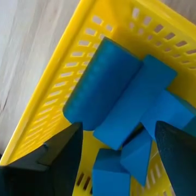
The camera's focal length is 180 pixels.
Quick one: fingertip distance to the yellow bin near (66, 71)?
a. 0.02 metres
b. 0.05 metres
b
